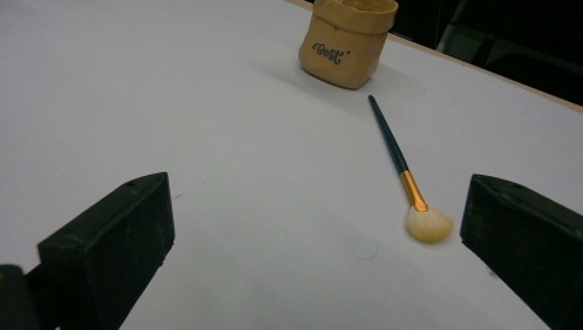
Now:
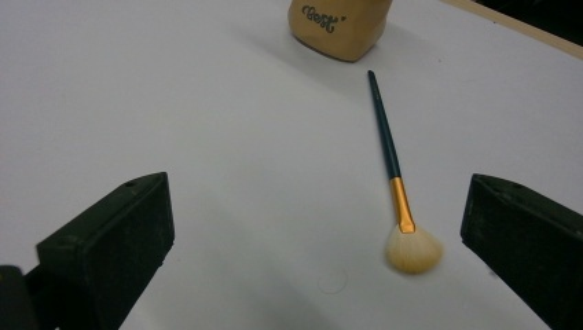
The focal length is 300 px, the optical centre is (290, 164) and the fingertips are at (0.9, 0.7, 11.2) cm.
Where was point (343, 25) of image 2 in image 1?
[348, 58]
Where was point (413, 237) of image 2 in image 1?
[427, 214]
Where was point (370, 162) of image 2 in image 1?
[381, 161]
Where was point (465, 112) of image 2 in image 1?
[452, 126]
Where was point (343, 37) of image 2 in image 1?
[347, 68]
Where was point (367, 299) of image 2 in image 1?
[397, 262]
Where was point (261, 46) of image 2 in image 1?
[276, 76]
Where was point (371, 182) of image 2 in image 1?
[384, 176]
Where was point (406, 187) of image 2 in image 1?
[414, 178]
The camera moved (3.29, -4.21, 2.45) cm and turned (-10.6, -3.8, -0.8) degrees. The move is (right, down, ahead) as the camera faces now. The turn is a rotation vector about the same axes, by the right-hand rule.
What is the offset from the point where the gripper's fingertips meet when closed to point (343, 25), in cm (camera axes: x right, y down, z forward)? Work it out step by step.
Same point in image 1: (348, 58)
Lens distortion: small
With the camera's turn undone = (348, 58) rotated by (10.6, 3.8, 0.8) degrees = (377, -11)
Disparity in y = -11 - 25 = -36 px
Pixels from centre = -11 - 164 = -175 px
Depth = (focal length × move down - pixels from centre × move ahead) / disparity = (300 × (-4.21) - (-175) × 2.45) / (-36) = (-1263 - (-428.75)) / (-36) = -834.25 / (-36) = 23.2 cm
Right of the camera = (x - centre x) × depth / focal length = (343 - 290) × 23.2 / 300 = 4.1 cm
Down from the camera = (y - centre y) × depth / focal length = (25 - 164) × 23.2 / 300 = -10.7 cm
From the fingertips = (right, down, depth) - fingertips = (4.1, -10.7, 23.2) - (0.9, 0.7, 11.2) = (3.2, -11.4, 12.0) cm
Would the fingertips close on that exact spot? no
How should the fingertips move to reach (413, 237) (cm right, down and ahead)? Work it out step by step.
Same point in image 1: (427, 214)
Lens distortion: small
With the camera's turn undone = (427, 214) rotated by (10.6, 3.8, 0.8) degrees = (449, 161)
Disparity in y = 161 - 237 = -76 px
Pixels from centre = 161 - 164 = -3 px
Depth = (focal length × move down - pixels from centre × move ahead) / disparity = (300 × (-4.21) - (-3) × 2.45) / (-76) = (-1263 - (-7.35)) / (-76) = -1255.65 / (-76) = 16.5 cm
Right of the camera = (x - centre x) × depth / focal length = (413 - 290) × 16.5 / 300 = 6.8 cm
Down from the camera = (y - centre y) × depth / focal length = (237 - 164) × 16.5 / 300 = 4.0 cm
From the fingertips = (right, down, depth) - fingertips = (6.8, 4.0, 16.5) - (0.9, 0.7, 11.2) = (5.9, 3.3, 5.3) cm
Would the fingertips close on that exact spot? no
